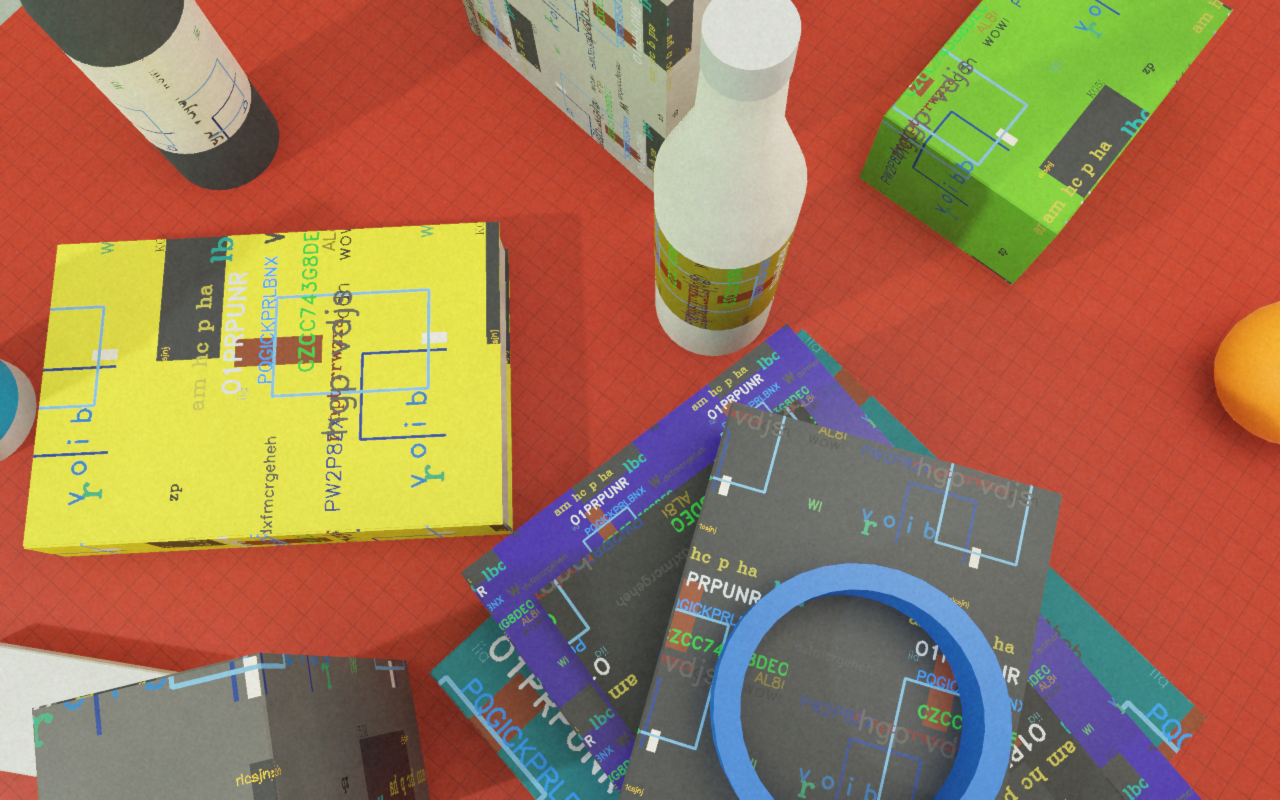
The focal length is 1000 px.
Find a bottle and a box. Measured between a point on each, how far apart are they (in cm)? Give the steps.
Bottle: at (729, 181), depth ≈ 35.6 cm
Box: at (1030, 116), depth ≈ 47.7 cm
Difference across the image ≈ 16.5 cm
Depth difference = 47.7 − 35.6 = 12.1 cm
Total distance = √(difference across the image² + depth difference²) = √(16.5² + 12.1²) = 20.5 cm
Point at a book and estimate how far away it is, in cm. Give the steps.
Location: (275, 391)
Edges: (257, 234), (273, 545)
Size in pixels = √((273 − 257)² + (545 − 234)²) = 311 px
Physical size ≈ 15.6 cm
Depth = focal length × physical size ÷ size in pixels = 1000 × 15.6 ÷ 311 = 50.2 cm
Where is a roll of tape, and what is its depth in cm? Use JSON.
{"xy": [929, 613], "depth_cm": 31.9}
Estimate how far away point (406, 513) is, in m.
0.463
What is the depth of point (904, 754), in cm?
33.0
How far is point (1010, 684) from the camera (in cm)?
33.6
